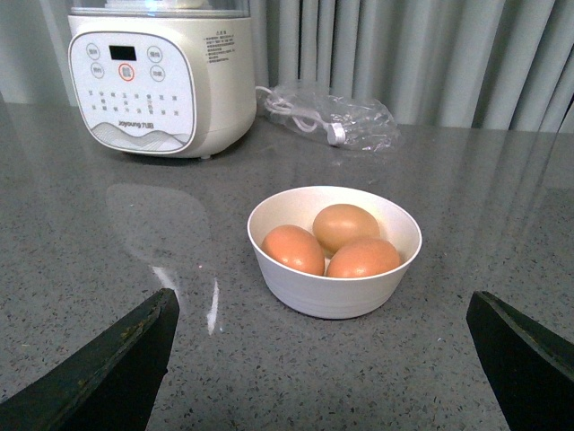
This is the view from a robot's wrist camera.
Operator: Could you estimate how far the point at (66, 279) is from the camera?
Robot: approximately 10.5 in
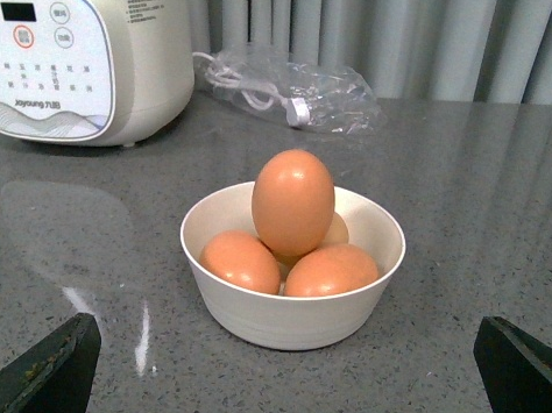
Operator: Could you estimate how far the point at (211, 342) is from the camera?
Robot: approximately 9.5 in
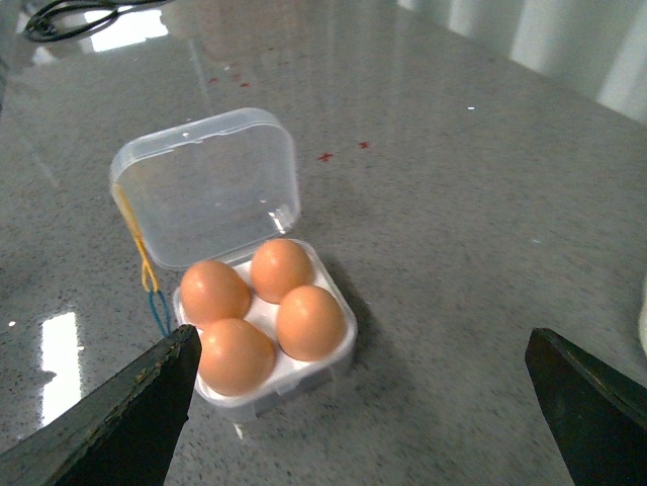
Operator: Could you estimate how far the box at (339, 354) is from the camera?
Robot: approximately 9.2 in
